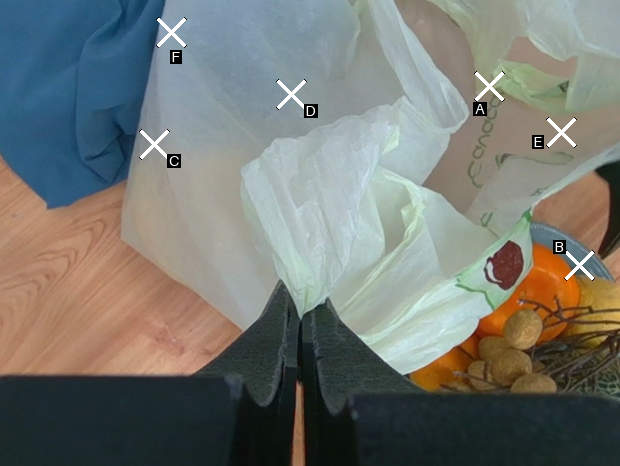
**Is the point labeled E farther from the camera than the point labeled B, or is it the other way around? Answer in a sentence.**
The point labeled B is the farther one.

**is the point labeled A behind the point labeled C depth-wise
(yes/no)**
yes

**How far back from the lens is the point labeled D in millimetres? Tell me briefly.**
283 mm.

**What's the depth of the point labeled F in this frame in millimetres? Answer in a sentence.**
The point labeled F sits about 268 mm away.

